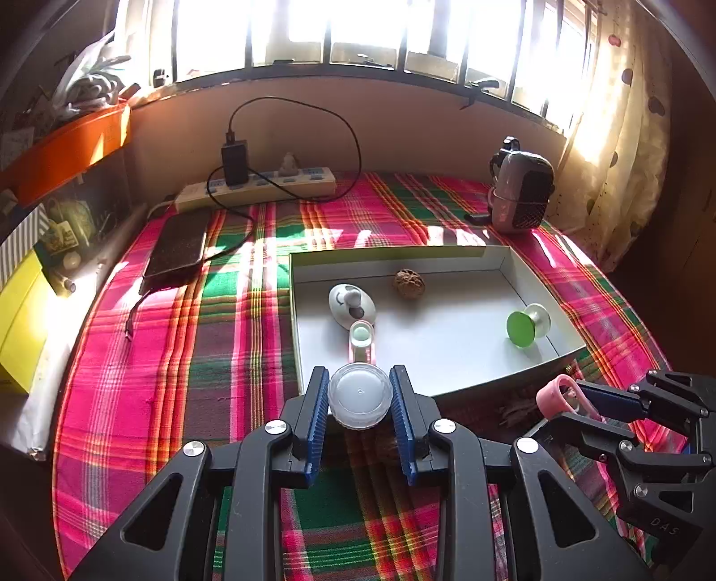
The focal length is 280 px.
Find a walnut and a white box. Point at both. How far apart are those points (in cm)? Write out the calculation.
Walnut: pixel (408, 283), depth ~ 23.3 cm
White box: pixel (389, 253), depth ~ 25.1 cm
Difference in the image plane ~ 3.2 cm
Depth difference = 25.1 - 23.3 = 1.8 cm
Distance = sqrt(difference in the image plane**2 + depth difference**2) = sqrt(3.2**2 + 1.8**2) = 3.7 cm
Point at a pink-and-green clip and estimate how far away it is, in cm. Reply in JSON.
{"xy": [361, 342], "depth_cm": 18.5}
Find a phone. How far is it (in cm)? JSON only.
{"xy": [179, 244], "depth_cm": 27.3}
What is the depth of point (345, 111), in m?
0.412
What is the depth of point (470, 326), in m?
0.234
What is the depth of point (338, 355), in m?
0.202
